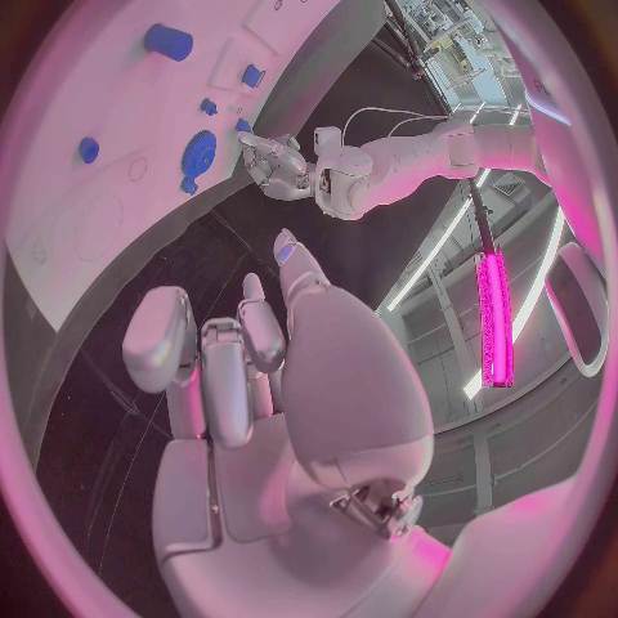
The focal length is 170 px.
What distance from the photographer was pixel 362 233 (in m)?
1.079

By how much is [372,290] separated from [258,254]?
87.2 cm

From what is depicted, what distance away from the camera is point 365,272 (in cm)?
121.0

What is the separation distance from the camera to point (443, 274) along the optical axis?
249.3 cm

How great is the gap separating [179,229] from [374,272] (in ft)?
3.989

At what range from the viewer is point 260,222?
3.194 feet

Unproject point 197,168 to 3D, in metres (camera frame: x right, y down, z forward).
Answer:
(-0.148, -0.159, 0.187)

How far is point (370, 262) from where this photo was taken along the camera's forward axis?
3.861 ft

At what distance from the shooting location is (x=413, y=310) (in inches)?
107.93

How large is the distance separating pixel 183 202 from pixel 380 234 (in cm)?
116.1

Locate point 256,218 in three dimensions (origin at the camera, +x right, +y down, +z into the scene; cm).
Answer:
(-27.5, -43.0, 95.8)

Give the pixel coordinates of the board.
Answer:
[128,193]

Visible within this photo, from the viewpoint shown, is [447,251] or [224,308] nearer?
[224,308]

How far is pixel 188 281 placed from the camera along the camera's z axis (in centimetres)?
72.1

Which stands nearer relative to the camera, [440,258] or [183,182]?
[183,182]

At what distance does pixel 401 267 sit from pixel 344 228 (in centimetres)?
54.0

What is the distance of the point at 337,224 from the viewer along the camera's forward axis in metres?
1.037
